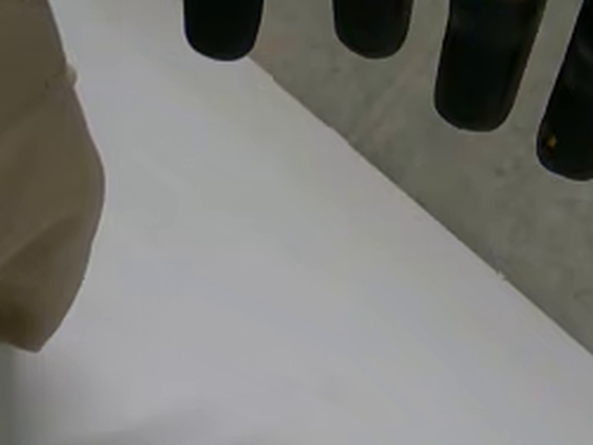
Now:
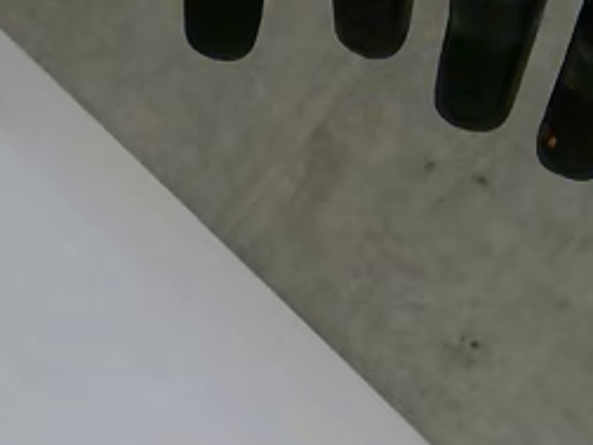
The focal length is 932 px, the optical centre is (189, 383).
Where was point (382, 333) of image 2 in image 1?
[530, 234]
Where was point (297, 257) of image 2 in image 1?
[436, 160]
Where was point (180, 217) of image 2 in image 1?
[311, 125]
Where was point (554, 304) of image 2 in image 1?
out of view
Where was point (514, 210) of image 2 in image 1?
out of view
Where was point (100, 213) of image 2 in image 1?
[234, 118]
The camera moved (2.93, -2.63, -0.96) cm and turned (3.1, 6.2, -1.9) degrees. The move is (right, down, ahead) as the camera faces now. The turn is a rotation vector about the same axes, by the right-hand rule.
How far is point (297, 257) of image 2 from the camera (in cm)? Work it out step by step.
Same point in image 1: (436, 160)
Lens distortion: small
Corrected for the turn = (436, 160) rotated by (-3.1, -6.2, 1.9) degrees = (335, 223)
Parallax in x = 335 − 297 = 38 px
Pixels from centre = 335 − 189 = 146 px
Depth = (focal length × move right − pixels from centre × move ahead) / parallax = (932 × 2.93 − 146 × (-0.96)) / 38 = (2730.76 − (-140.16)) / 38 = 2870.92 / 38 = 75.6 cm
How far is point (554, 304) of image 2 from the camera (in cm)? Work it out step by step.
Same point in image 1: out of view, so can't triangulate
Depth by eye ≈ 65.2 cm
